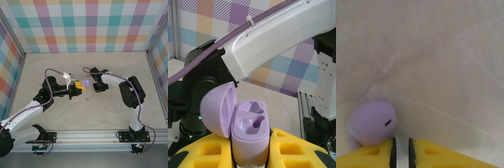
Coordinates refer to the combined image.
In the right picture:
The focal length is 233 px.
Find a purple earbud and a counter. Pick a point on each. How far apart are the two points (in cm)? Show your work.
Purple earbud: pixel (371, 123), depth ~ 8.4 cm
Counter: pixel (478, 39), depth ~ 8.3 cm
Gap in the image plane ~ 4.9 cm
Depth gap = 8.4 - 8.3 = 0.1 cm
Total distance = sqrt(gap in the image plane**2 + depth gap**2) = sqrt(4.9**2 + 0.1**2) = 4.9 cm
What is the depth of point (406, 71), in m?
0.084
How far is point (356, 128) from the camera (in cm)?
8.5
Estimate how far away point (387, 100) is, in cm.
8.7
